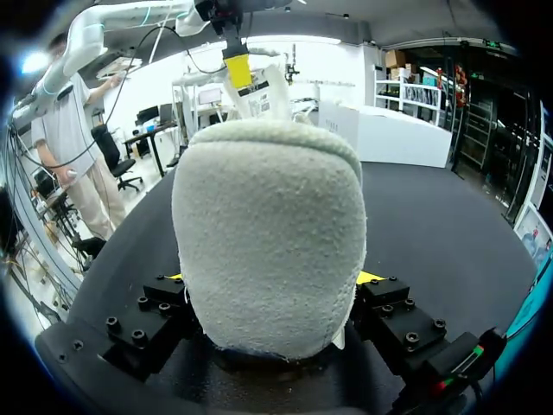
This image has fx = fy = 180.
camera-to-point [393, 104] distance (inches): 130.7
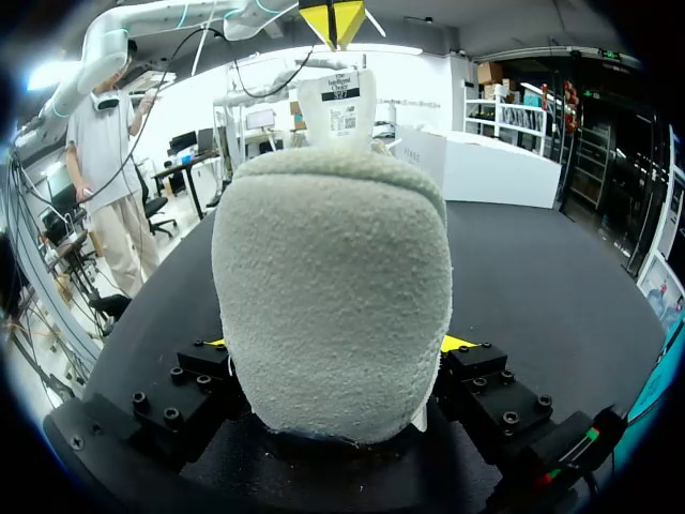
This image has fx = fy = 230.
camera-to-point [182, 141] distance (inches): 118.6
